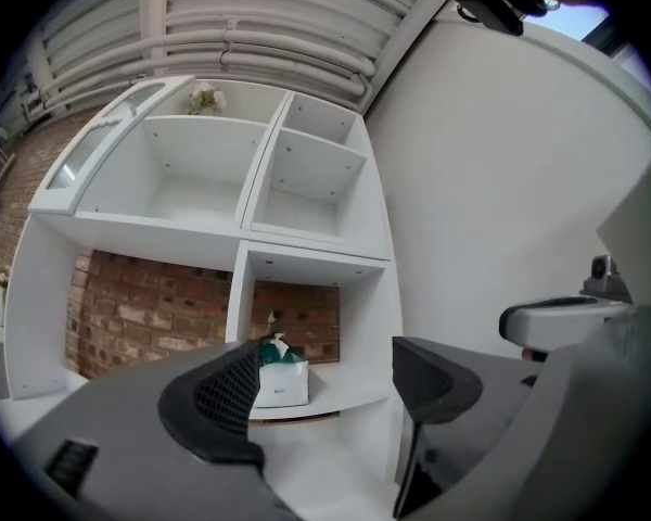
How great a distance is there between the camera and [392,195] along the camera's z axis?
83.5 cm

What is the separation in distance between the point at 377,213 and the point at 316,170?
0.262 m

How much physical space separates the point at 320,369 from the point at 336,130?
2.927 ft

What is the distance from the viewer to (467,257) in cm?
44.8

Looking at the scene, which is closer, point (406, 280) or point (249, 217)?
point (249, 217)

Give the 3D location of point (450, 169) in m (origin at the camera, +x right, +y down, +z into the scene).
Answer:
(0.502, -0.361, 0.507)

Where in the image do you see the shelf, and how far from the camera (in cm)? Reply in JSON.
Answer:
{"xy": [383, 304], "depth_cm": 32.1}

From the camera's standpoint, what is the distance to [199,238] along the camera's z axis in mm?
239

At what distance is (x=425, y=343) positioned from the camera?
0.229 feet

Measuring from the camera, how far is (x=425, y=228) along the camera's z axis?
62.1 centimetres

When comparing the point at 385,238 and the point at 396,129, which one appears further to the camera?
the point at 396,129

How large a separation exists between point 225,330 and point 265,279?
22.2cm

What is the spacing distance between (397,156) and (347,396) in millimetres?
1083

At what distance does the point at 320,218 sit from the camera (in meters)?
0.611

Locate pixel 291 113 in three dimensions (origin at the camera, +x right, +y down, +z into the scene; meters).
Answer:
(-0.142, -0.604, 0.527)

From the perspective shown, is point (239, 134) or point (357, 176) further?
point (357, 176)

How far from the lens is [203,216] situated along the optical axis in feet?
1.506

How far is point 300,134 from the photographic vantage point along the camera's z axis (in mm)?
368
